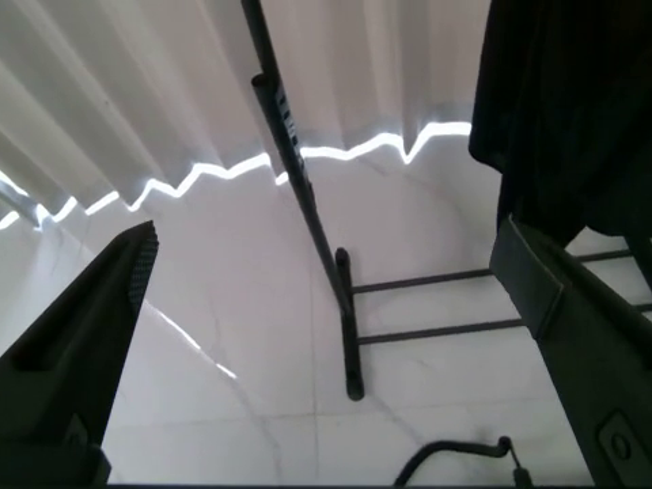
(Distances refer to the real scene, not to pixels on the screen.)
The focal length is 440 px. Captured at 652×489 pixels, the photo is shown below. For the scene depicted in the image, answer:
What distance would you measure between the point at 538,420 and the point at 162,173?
1273 millimetres

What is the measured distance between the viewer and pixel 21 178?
139.6cm

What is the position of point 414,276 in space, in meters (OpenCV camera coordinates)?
(0.233, 0.085, 1.190)

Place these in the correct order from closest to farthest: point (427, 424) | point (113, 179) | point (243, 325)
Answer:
point (427, 424), point (243, 325), point (113, 179)

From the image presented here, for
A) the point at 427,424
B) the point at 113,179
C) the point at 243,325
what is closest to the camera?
the point at 427,424

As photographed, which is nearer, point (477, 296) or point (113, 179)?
point (477, 296)

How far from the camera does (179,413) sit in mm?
1081

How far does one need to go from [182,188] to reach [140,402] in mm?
713

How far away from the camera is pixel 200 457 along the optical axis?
3.337 ft

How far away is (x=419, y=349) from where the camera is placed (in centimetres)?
108.4

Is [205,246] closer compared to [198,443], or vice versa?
[198,443]

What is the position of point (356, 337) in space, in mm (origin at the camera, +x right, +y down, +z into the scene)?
(74, 233, 1108)

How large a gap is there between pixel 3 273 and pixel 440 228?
1.451 metres

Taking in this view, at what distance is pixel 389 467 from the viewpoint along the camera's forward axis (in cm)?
95.1

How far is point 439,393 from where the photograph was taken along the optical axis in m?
1.024

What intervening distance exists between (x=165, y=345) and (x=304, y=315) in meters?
0.400

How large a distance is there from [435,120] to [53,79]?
1123 millimetres

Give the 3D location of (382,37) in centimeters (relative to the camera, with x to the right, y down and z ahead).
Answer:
(14.5, -54.0, 116.1)

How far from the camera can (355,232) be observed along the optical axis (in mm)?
1293

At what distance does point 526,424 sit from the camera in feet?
3.162

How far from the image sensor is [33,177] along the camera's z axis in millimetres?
1401

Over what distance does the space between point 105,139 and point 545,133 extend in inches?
48.34
